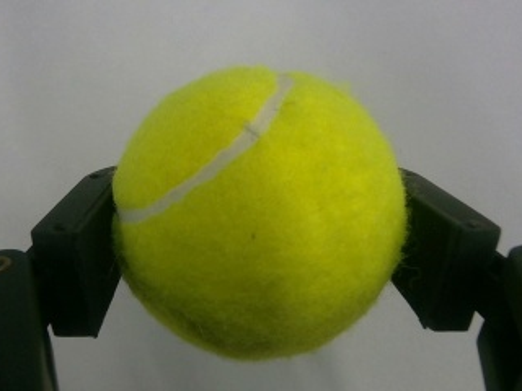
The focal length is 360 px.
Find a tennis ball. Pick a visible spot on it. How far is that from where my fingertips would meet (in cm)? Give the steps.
Where the fingertips would meet: pixel (250, 222), depth: about 11.2 cm
Tennis ball: pixel (260, 220), depth: about 6.4 cm
Forward = object depth - fingertip depth = 6.4 - 11.2 = -4.8 cm
Right of the fingertips: about -0.2 cm
Down from the fingertips: about -0.4 cm
Total distance = sqrt(forward^2 + right^2 + down^2) = sqrt((-4.8)^2 + (-0.2)^2 + (-0.4)^2) = 4.8 cm
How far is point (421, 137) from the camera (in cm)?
16.3
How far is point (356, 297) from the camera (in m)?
0.071
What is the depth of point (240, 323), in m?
0.068
